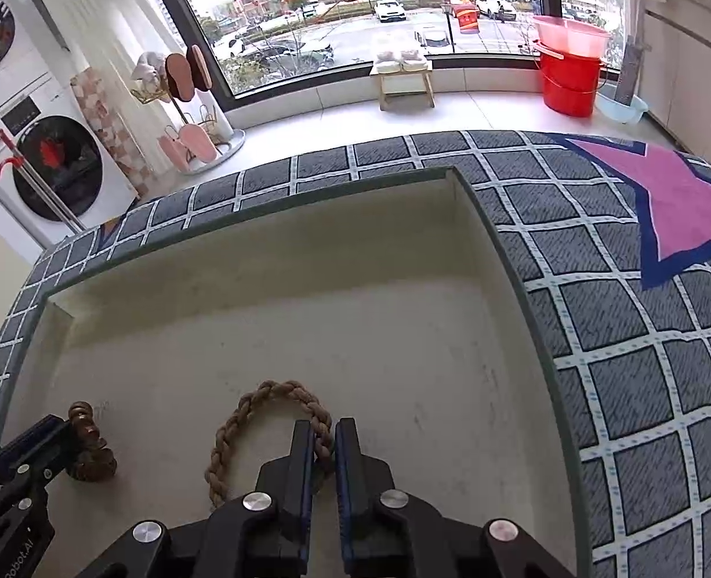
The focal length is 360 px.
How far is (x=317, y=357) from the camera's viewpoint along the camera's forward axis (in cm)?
14.9

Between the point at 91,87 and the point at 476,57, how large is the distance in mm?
1760

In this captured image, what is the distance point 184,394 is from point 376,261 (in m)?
0.112

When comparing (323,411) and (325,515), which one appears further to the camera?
(323,411)

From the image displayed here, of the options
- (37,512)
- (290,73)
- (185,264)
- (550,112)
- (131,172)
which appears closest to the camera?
(37,512)

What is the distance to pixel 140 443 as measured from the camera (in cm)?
13.6

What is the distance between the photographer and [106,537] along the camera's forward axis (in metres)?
0.105

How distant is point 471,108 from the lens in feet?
4.597

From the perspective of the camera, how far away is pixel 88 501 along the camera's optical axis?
11.8 centimetres

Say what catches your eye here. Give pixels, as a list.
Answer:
- coil band (89,451)
- pink star (689,219)
- tan braided band (237,416)

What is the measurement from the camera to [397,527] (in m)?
0.063

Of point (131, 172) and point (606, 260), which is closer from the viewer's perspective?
point (606, 260)

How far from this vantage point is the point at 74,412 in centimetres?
11.8

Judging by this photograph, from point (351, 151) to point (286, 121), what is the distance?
1.641 meters

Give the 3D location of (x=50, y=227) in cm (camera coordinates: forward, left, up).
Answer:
(100.6, 116.8, 30.1)

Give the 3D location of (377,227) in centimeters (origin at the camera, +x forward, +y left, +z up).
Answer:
(17.1, -1.1, 3.0)

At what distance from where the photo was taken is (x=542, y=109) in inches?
52.47

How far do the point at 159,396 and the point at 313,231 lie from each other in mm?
112
